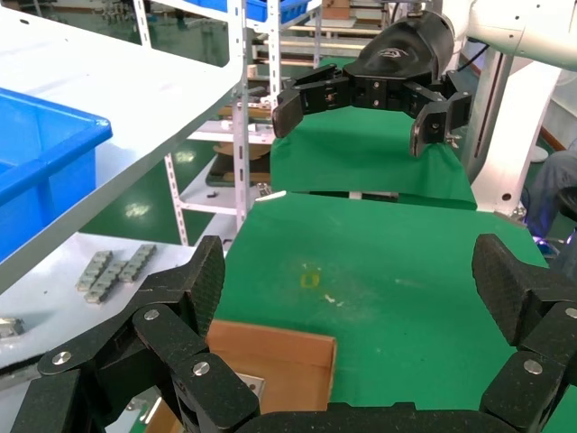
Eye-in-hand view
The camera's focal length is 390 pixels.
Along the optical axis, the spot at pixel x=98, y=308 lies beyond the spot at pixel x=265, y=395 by 0.289 m.
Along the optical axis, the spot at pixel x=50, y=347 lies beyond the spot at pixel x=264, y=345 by 0.178 m.
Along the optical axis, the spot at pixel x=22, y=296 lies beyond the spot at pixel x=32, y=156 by 0.419 m.
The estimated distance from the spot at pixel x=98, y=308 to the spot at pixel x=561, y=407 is 0.776 m.
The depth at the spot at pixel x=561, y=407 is 0.463 m.
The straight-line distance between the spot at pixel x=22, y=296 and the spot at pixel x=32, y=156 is 0.547 m.
